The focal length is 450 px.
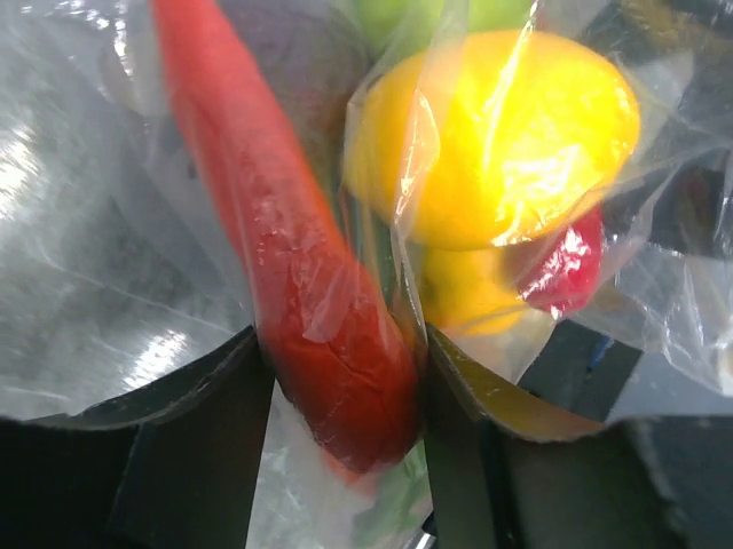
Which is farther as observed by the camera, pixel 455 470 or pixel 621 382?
pixel 621 382

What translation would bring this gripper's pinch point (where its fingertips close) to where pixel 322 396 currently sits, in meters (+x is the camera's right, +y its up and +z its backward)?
(-0.005, -0.014, 0.032)

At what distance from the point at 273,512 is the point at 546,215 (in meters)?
0.20

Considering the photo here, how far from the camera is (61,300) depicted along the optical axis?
16.5cm

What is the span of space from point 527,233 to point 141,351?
0.15 meters

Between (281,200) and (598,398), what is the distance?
34.1 centimetres

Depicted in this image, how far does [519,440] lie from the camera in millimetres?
50

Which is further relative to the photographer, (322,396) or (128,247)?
(128,247)

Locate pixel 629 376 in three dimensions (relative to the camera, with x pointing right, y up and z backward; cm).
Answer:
(22.1, -8.3, -37.1)

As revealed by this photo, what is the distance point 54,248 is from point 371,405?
0.13 m

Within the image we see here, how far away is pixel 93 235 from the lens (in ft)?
0.54

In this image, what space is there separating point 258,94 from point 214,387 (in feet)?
0.24

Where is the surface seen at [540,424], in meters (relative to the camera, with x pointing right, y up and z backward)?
(0.027, -0.023, -0.069)

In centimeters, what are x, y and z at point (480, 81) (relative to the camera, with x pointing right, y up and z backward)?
(3.3, 5.5, -12.6)

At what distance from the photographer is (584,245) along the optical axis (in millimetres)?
157

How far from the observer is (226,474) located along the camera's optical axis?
0.298 ft

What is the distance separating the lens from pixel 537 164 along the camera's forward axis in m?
0.13

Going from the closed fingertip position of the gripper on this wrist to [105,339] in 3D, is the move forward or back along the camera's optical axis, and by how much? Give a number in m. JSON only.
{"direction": "forward", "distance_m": 0.026}

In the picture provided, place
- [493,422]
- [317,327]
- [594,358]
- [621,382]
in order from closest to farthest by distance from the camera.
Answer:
1. [493,422]
2. [317,327]
3. [594,358]
4. [621,382]

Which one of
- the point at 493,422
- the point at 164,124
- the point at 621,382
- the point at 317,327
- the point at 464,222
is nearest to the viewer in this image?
the point at 493,422

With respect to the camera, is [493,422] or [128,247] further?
[128,247]

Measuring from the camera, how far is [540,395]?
31.9cm

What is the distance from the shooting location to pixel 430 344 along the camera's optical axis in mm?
126

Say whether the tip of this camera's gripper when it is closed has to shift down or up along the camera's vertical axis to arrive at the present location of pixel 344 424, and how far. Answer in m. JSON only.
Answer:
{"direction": "down", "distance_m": 0.022}

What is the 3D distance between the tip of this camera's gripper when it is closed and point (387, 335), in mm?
32

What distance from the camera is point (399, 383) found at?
4.76 inches

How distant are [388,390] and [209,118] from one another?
0.08m
